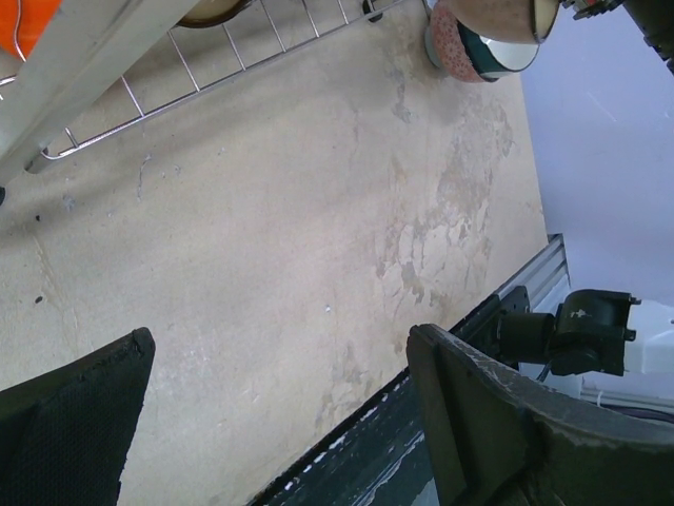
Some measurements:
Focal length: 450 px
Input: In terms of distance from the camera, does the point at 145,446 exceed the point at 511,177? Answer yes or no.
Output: no
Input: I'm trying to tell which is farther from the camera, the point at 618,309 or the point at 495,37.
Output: the point at 618,309
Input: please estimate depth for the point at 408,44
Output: 19.3 inches
